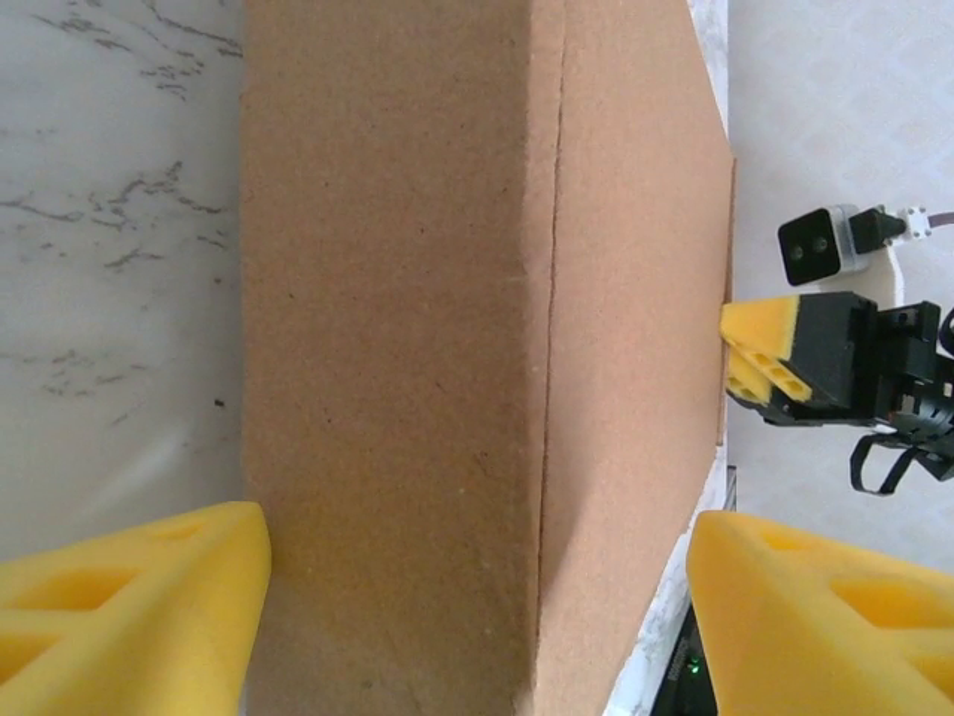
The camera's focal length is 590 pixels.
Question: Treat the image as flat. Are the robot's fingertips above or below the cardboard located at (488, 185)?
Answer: below

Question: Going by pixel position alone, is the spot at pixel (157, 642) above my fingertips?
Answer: no

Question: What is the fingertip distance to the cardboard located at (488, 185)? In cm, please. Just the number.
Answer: 5.5

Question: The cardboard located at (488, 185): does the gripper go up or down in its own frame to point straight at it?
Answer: up

